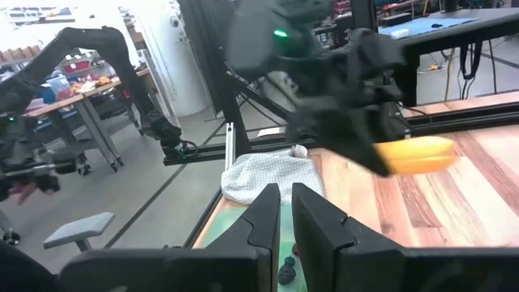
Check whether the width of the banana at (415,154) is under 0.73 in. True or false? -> False
